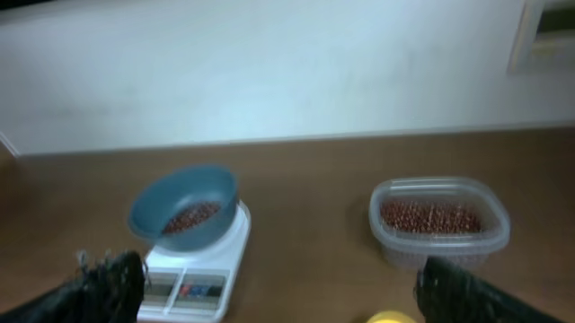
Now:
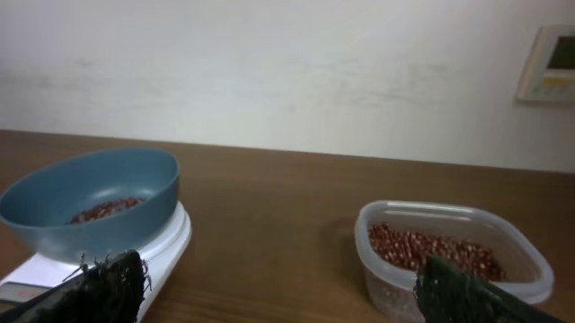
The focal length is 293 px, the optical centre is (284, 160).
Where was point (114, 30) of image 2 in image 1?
[150, 58]
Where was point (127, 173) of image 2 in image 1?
[194, 185]
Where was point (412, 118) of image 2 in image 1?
[416, 98]
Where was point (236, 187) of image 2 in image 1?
[274, 179]
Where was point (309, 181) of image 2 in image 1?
[332, 166]
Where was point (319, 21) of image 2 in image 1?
[323, 26]
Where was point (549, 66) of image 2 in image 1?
[536, 39]
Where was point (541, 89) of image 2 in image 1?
[530, 58]
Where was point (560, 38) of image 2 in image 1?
[543, 13]
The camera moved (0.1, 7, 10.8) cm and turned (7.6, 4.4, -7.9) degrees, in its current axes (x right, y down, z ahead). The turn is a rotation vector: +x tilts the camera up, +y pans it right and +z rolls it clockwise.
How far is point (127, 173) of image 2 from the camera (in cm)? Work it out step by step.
In image 1: (194, 185)
Lens distortion: small
Without the rotation = (194, 185) rotated by (-7.6, -4.4, 7.9) degrees = (161, 211)
Shift in y = 211 − 173 = 38 px
Pixels from centre = 211 − 160 = 51 px
Depth = (focal length × move down − pixels from centre × move ahead) / shift = (293 × 7 − 51 × 10.8) / 38 = (2051 − 550.8) / 38 = 1500.2 / 38 = 39.5 cm
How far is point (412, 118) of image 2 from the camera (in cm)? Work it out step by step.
In image 1: (416, 98)
Lens distortion: small
Without the rotation = (416, 98) rotated by (-7.6, -4.4, 7.9) degrees = (392, 155)
Shift in y = 155 − 118 = 37 px
Pixels from centre = 155 − 160 = -5 px
Depth = (focal length × move down − pixels from centre × move ahead) / shift = (293 × 7 − (-5) × 10.8) / 37 = (2051 − (-54)) / 37 = 2105 / 37 = 56.9 cm
